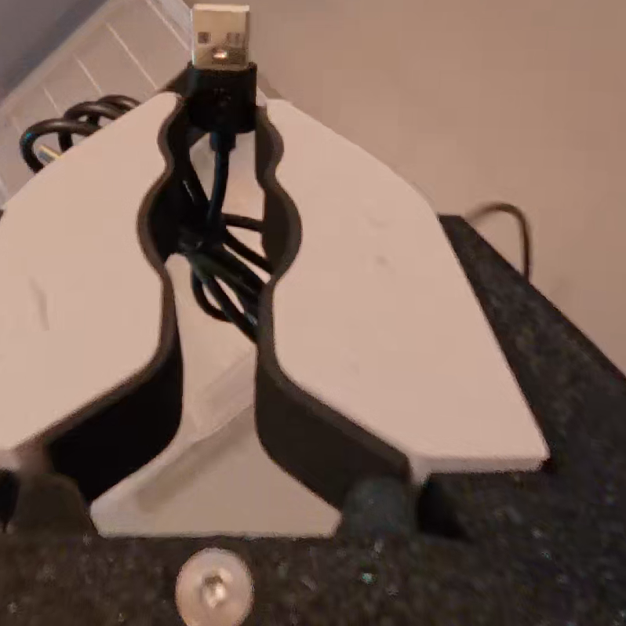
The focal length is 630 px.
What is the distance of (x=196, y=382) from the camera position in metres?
0.398

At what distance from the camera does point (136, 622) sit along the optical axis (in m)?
0.053

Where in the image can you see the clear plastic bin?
[29,66]

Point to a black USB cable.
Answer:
(220, 98)

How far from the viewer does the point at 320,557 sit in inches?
2.29

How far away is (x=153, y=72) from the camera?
40.8 centimetres
